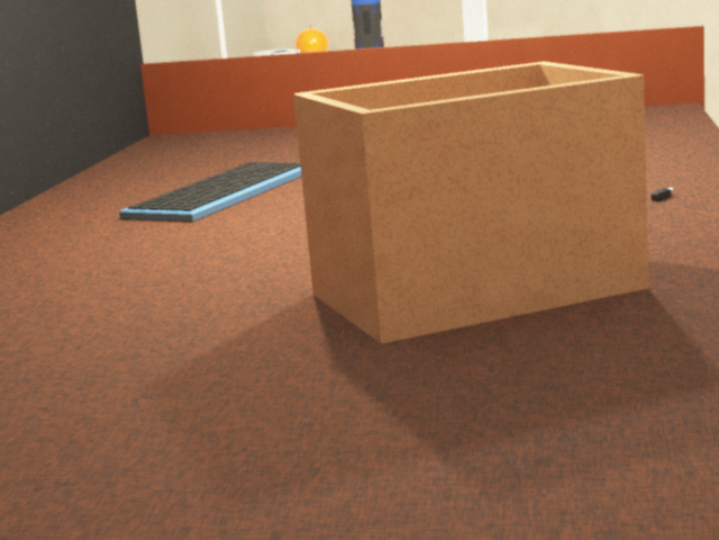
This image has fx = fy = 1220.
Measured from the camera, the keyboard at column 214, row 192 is 1.9 m away.
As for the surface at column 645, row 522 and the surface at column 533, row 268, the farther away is the surface at column 533, row 268.
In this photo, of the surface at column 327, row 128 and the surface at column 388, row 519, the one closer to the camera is the surface at column 388, row 519.
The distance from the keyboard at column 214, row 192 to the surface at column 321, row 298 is 0.6 m.
